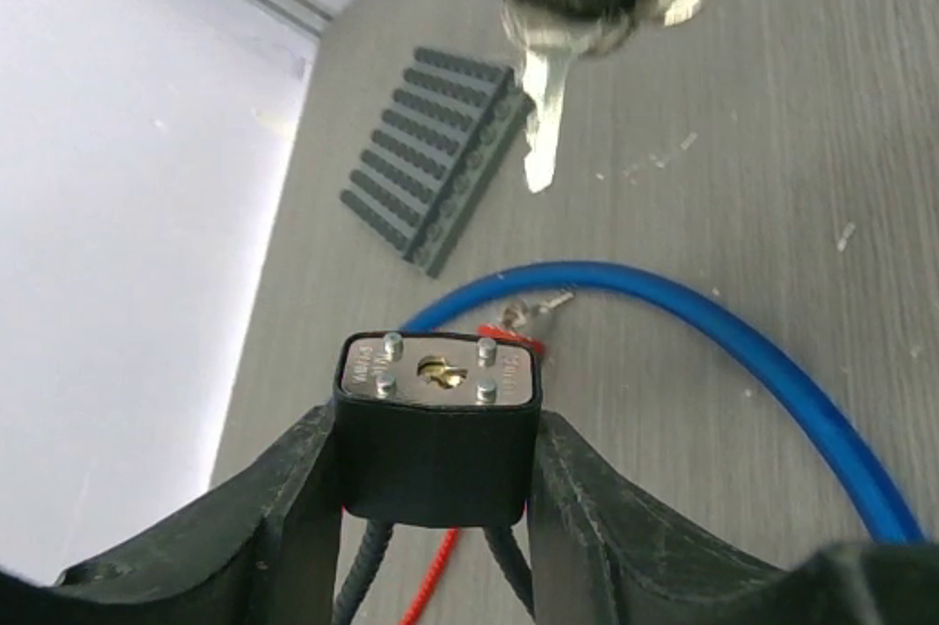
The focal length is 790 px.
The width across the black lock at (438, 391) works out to 3 centimeters.
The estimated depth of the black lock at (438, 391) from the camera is 13 centimeters.
